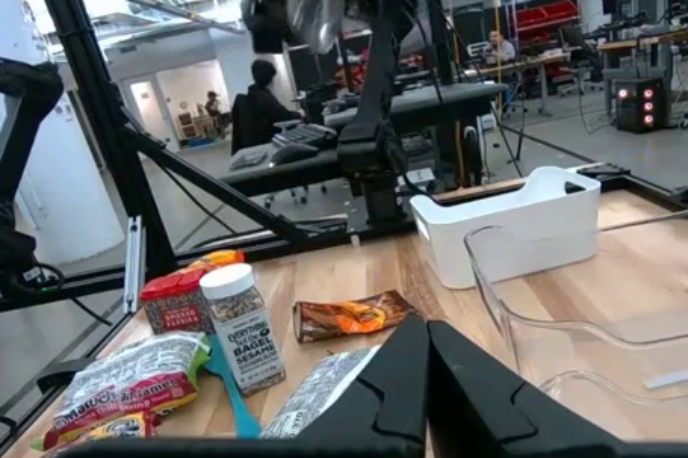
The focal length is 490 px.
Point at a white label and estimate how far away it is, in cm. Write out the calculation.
Pixel: (245, 336)
Edges: (226, 357), (273, 341)
Span in the image = sqrt((273 - 226)**2 + (357 - 341)**2) = 50 px
True span ~ 4.2 cm
Distance = focal length * true span / span in the image = 490 * 4.2 / 50 = 41.2 cm
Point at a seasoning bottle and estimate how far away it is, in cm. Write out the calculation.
Pixel: (235, 300)
Edges: (223, 268), (263, 387)
Span in the image = sqrt((263 - 223)**2 + (387 - 268)**2) = 126 px
True span ~ 11.3 cm
Distance = focal length * true span / span in the image = 490 * 11.3 / 126 = 43.9 cm
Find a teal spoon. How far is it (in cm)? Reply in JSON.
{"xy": [248, 427], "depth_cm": 39.1}
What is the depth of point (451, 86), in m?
1.370
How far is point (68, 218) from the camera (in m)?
3.611
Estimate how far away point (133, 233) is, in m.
0.732
